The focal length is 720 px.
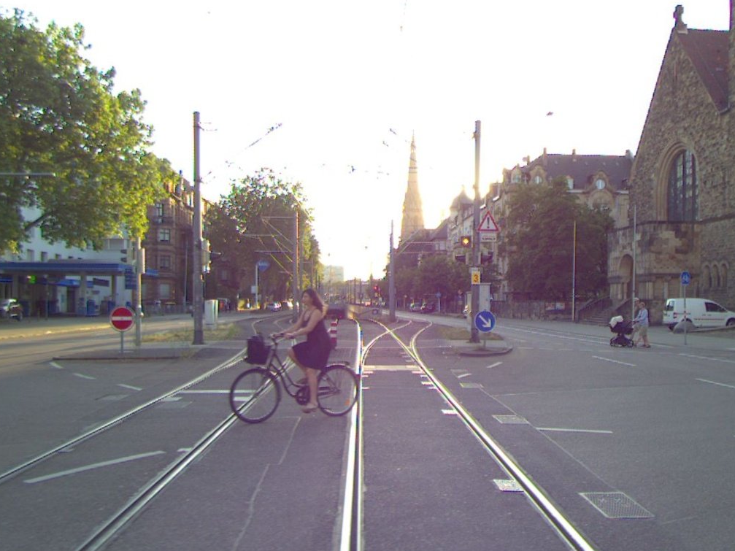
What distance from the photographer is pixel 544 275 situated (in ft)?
200

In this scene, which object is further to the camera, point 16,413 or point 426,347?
point 426,347

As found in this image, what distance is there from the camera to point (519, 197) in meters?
68.6

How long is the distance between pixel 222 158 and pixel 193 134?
54.3 inches

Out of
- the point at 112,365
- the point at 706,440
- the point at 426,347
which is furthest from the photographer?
the point at 426,347

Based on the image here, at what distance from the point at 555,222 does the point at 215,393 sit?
53.1 meters

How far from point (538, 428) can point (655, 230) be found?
43.3 metres

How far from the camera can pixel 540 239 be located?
2430 inches

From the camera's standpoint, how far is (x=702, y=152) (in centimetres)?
4678

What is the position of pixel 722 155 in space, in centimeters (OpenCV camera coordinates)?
(2239, -723, 4436)

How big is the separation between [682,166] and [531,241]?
54.0 ft

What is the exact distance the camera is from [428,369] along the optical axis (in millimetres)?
14912

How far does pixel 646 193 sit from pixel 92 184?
135ft

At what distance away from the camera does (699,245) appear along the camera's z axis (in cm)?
4720

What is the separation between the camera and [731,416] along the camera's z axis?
9.06 metres

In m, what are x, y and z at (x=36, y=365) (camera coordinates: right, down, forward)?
(-7.55, 2.00, 16.84)

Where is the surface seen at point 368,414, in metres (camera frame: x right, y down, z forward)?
(0.03, 1.75, 9.33)

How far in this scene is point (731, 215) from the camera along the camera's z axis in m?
43.3

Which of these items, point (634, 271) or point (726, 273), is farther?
point (634, 271)

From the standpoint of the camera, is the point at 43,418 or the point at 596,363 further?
the point at 596,363

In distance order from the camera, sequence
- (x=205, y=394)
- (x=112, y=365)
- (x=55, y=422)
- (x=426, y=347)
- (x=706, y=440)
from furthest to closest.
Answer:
(x=426, y=347)
(x=112, y=365)
(x=205, y=394)
(x=55, y=422)
(x=706, y=440)

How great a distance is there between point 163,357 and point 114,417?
31.8 feet

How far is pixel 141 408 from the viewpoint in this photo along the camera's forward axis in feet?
33.0
